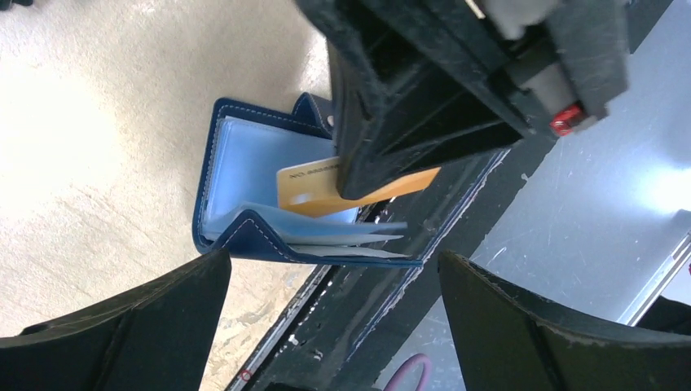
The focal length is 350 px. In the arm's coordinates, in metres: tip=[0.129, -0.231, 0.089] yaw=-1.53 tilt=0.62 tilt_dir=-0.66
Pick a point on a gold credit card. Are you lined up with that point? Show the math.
Gold credit card: at (308, 193)
Spot straight below the gripper: (326, 249)
Gap right in the picture: about -0.003 m
Gap up in the picture: about 0.023 m
Picture right, in the arm's axes = (cos(yaw), sin(yaw)) = (cos(-1.53), sin(-1.53)) = (0.041, -0.999)
Picture up, in the arm's axes = (-sin(yaw), cos(yaw)) = (0.999, 0.041)
Move = gap right * picture right + gap up * picture up = -0.003 * (0.041, -0.999) + 0.023 * (0.999, 0.041) = (0.023, 0.004) m
Target = tip + move = (0.129, -0.231) + (0.023, 0.004) = (0.152, -0.227) m
Distance to move = sqrt(0.023^2 + 0.004^2) = 0.023 m
Lined up (within 0.02 m)? 0.023 >= 0.02, so no
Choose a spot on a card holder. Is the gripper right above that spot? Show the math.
Card holder: at (262, 140)
Spot straight below the gripper: (326, 249)
Gap right in the picture: about -0.010 m
Gap up in the picture: about 0.035 m
Picture right, in the arm's axes = (cos(yaw), sin(yaw)) = (cos(-1.53), sin(-1.53)) = (0.041, -0.999)
Picture up, in the arm's axes = (-sin(yaw), cos(yaw)) = (0.999, 0.041)
Move = gap right * picture right + gap up * picture up = -0.010 * (0.041, -0.999) + 0.035 * (0.999, 0.041) = (0.035, 0.011) m
Target = tip + move = (0.129, -0.231) + (0.035, 0.011) = (0.164, -0.220) m
Distance to move = sqrt(0.035^2 + 0.011^2) = 0.037 m
Lined up (within 0.02 m)? 0.037 >= 0.02, so no
